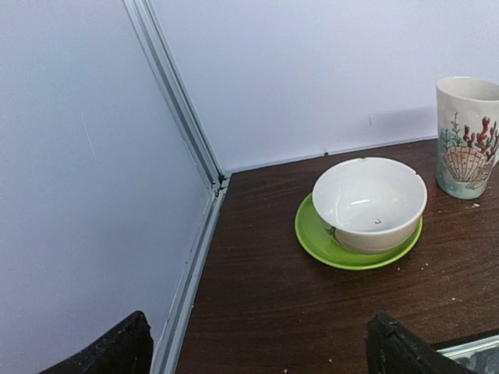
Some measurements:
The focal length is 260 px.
From the middle of the image, which direction, right or left, should a sideways sweep go so that it reaches the border having never met the patterned mug? left
Suppose you stand behind the camera facing the same way. Which shoulder, right or left, is the patterned mug closer to? right
